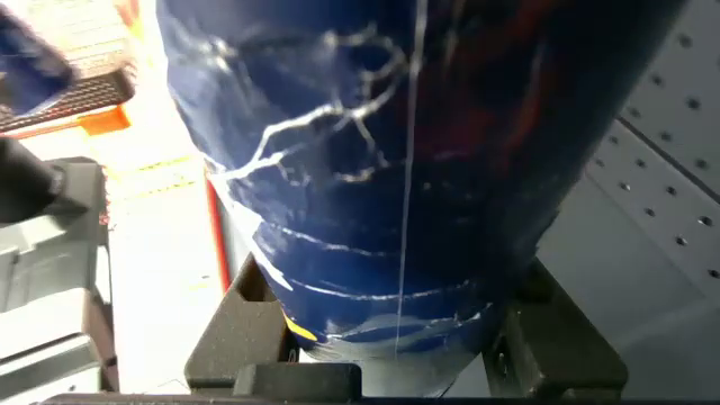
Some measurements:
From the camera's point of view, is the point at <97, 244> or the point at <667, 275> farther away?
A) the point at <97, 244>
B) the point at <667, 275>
A)

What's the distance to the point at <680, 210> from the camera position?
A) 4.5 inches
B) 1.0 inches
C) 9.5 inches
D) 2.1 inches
C)

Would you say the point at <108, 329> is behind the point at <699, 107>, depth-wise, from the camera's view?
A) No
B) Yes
B)

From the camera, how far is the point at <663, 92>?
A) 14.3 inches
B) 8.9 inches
B)

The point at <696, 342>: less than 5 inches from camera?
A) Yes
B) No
B)

